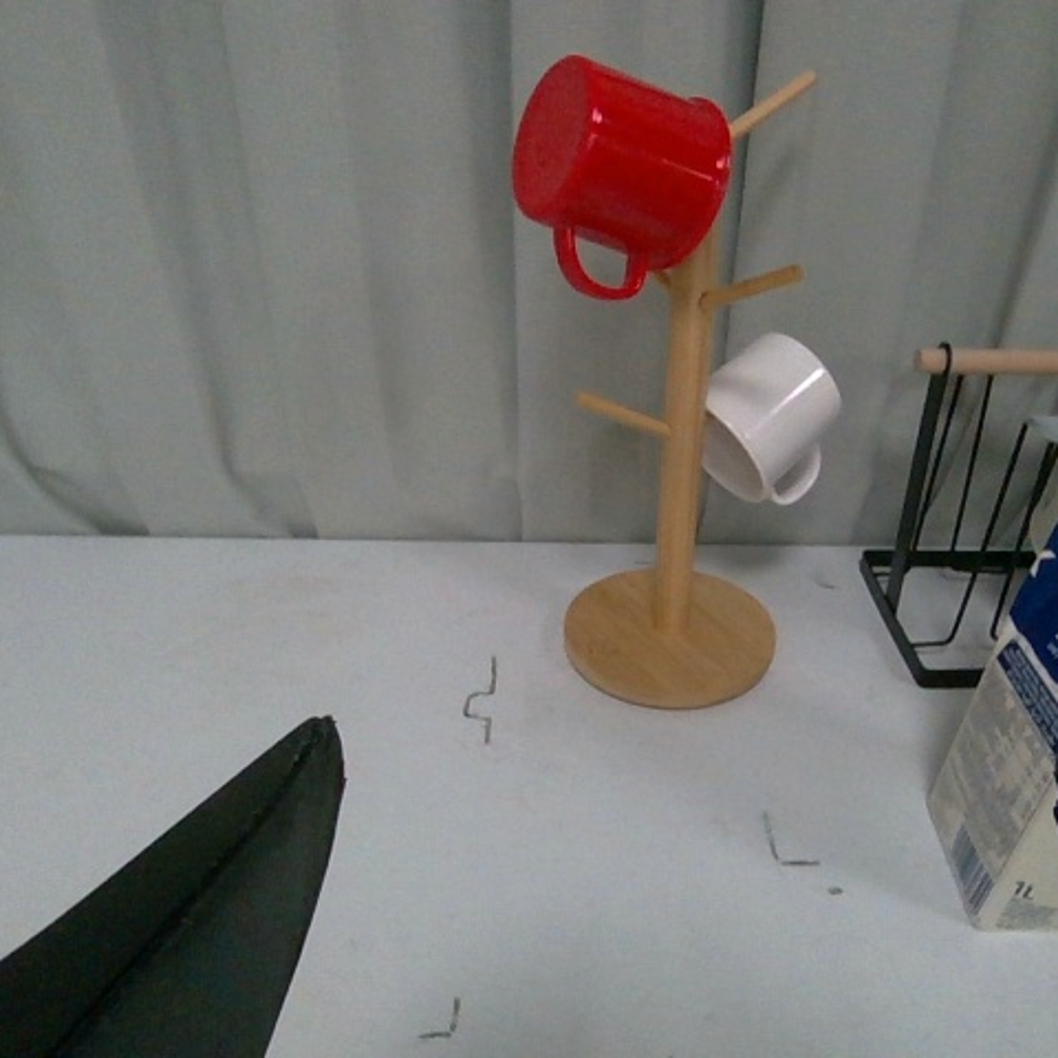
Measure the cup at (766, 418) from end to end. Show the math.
Real span ≈ 9.2 cm
Endpoints: (740, 498), (793, 339)
Apparent span = √((793 − 740)² + (498 − 339)²) = 168 px
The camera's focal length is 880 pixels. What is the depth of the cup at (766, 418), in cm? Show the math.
Depth = focal length × real span / apparent span = 880 × 9.2 / 168 = 48.2 cm
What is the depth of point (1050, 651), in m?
0.351
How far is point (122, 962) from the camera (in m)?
0.064
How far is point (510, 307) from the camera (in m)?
0.516
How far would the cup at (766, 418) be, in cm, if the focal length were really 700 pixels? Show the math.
Depth = focal length × real span / apparent span = 700 × 9.2 / 168 = 38.3 cm
